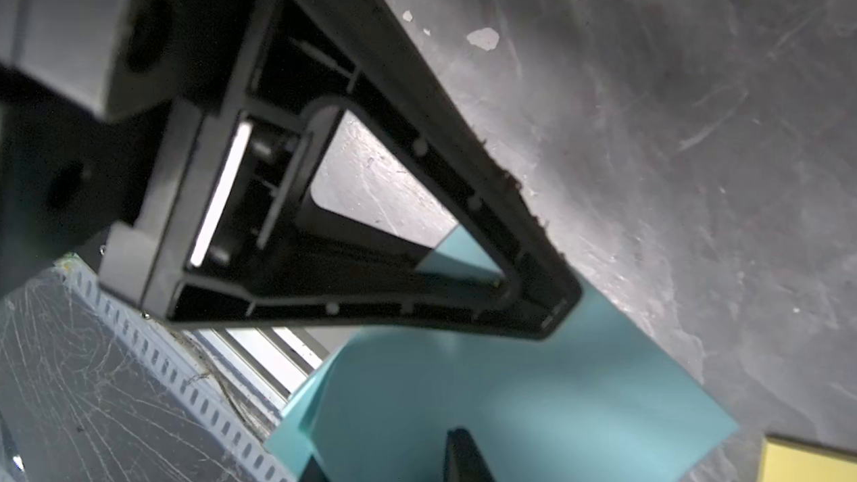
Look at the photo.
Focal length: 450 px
Measured at the fingertips, my distance to the blue page at (587, 416) is 4.6 centimetres.
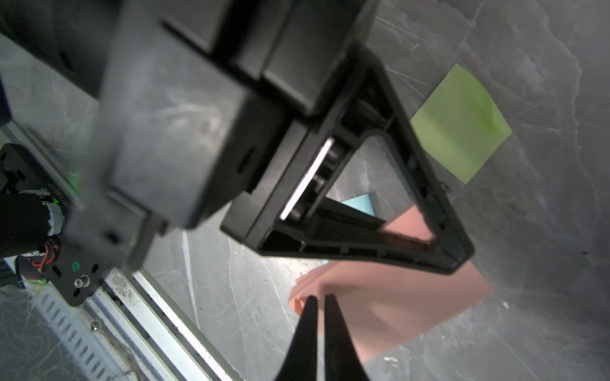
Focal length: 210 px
Measured at the fingertips, my distance to the curled pink page is 3.4 centimetres.
